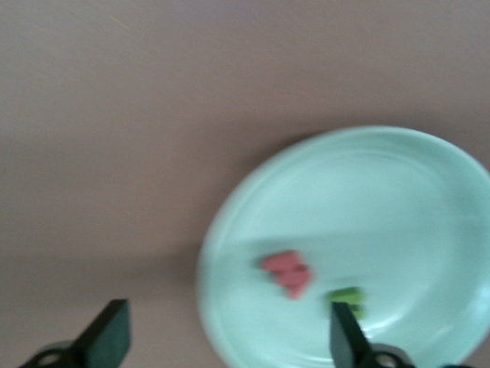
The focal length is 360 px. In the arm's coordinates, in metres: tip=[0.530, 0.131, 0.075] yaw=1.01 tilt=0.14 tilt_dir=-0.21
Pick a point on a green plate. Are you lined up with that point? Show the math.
Green plate: pixel (389, 211)
Spot straight below the gripper: (233, 252)
Offset right in the picture ≈ 0.104 m
Offset up in the picture ≈ 0.019 m
Picture right, in the arm's axes = (cos(yaw), sin(yaw)) = (cos(1.01), sin(1.01)) = (0.532, 0.847)
Picture up, in the arm's axes = (-sin(yaw), cos(yaw)) = (-0.847, 0.532)
Move = offset right × picture right + offset up × picture up = 0.104 × (0.532, 0.847) + 0.019 × (-0.847, 0.532) = (0.039, 0.098) m
Goal = tip + move = (0.530, 0.131) + (0.039, 0.098) = (0.569, 0.229) m
Distance to move = √(0.039² + 0.098²) = 0.105 m
Lined up (within 0.02 m)? 0.105 ≥ 0.02, so no
